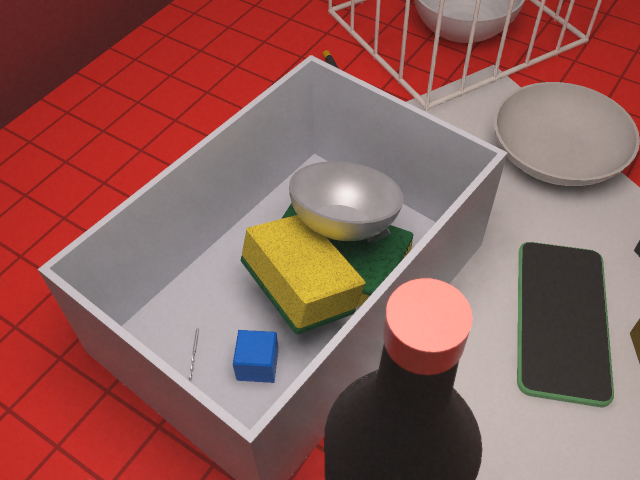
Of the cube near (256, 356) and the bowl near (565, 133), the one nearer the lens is the cube.
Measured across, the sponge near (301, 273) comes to 0.06 metres.
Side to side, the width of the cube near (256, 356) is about 0.03 metres.
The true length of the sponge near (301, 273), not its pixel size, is 0.10 metres.
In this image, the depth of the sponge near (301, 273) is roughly 0.52 metres.
